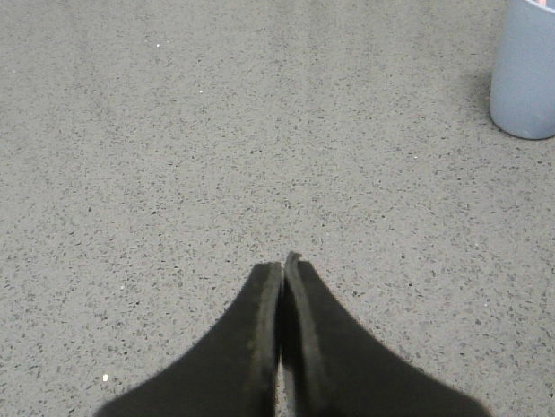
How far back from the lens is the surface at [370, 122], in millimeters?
approximately 361 millimeters
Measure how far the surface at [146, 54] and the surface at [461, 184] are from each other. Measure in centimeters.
approximately 33.5 centimeters
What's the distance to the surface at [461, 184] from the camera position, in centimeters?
approximately 31.2 centimeters
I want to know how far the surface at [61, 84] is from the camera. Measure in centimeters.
approximately 43.1 centimeters
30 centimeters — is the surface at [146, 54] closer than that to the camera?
no
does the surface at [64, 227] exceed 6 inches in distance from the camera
yes
